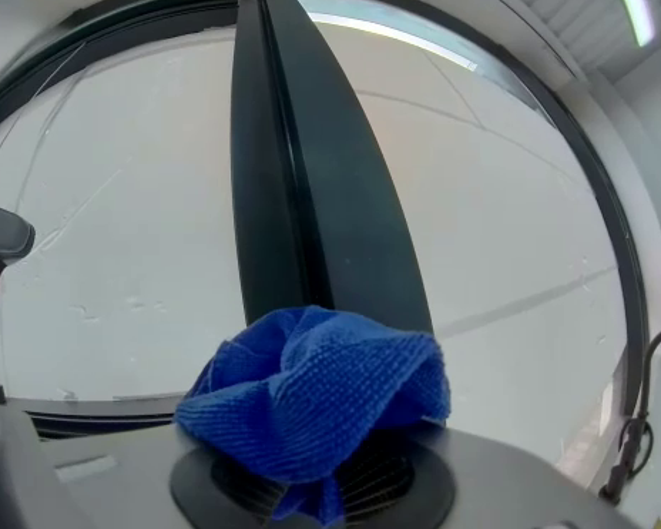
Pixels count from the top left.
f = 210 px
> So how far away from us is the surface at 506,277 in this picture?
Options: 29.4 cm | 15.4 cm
29.4 cm
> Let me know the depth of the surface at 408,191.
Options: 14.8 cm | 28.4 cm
28.4 cm
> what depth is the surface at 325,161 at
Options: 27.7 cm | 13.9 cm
13.9 cm
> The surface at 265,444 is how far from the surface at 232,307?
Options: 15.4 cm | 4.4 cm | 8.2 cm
15.4 cm
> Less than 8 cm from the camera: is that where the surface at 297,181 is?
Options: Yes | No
No
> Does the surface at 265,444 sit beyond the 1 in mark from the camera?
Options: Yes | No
Yes
